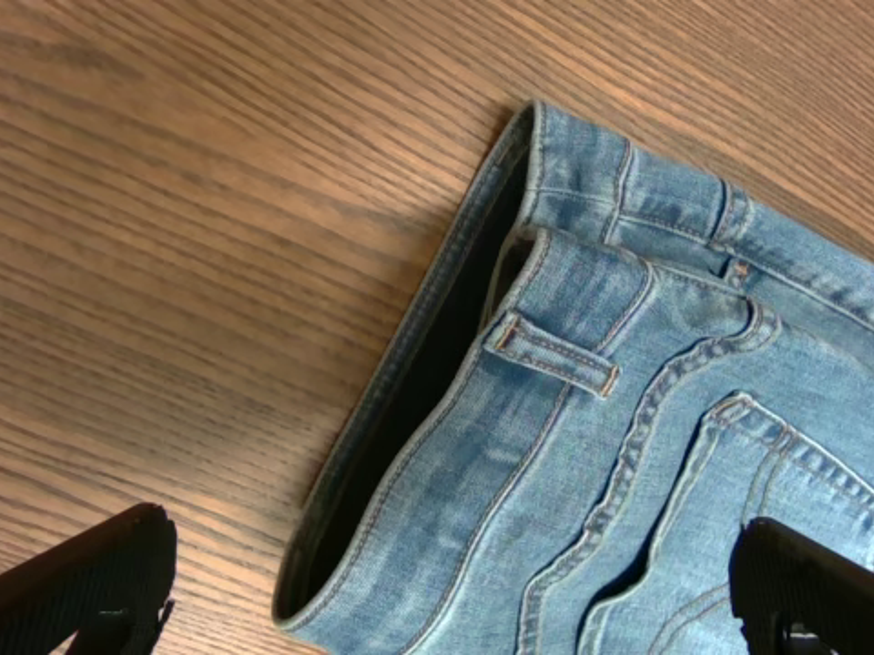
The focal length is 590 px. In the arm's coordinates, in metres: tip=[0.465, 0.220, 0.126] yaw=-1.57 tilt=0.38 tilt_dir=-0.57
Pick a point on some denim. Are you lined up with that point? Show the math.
Denim: pixel (829, 435)
Going straight down, the gripper lands at: (381, 373)
Offset right in the image ≈ 0.185 m
Offset up in the image ≈ -0.030 m
Image right, in the arm's axes = (cos(yaw), sin(yaw)) = (cos(-1.57), sin(-1.57)) = (0.001, -1.000)
Image up, in the arm's axes = (-sin(yaw), cos(yaw)) = (1.000, 0.001)
Move = offset right · image right + offset up · image up = 0.185 · (0.001, -1.000) + (-0.030) · (1.000, 0.001) = (-0.030, -0.185) m
Target = tip + move = (0.465, 0.220) + (-0.030, -0.185) = (0.435, 0.035) m
Distance to move = √((-0.030)² + (-0.185)²) = 0.187 m
Lined up (within 0.02 m)? 0.187 ≥ 0.02, so no
